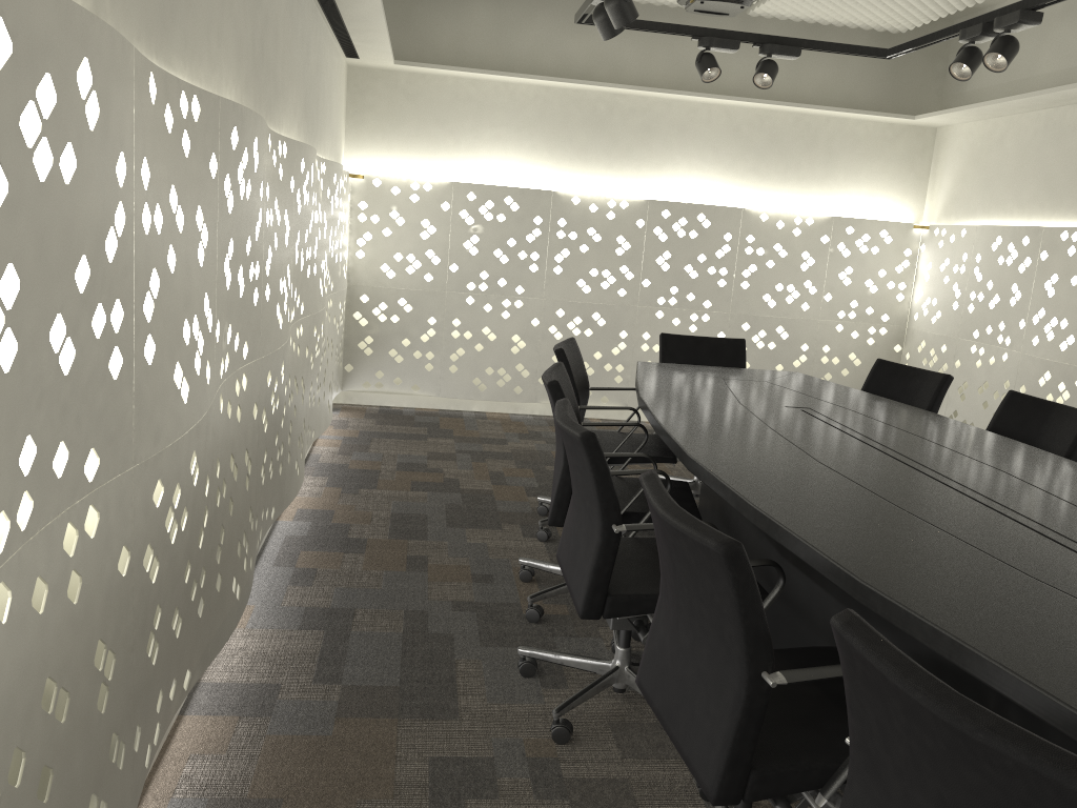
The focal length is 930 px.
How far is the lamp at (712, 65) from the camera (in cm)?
409.9
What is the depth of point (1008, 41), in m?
3.255
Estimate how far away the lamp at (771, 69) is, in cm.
414.6
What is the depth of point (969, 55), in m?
3.472
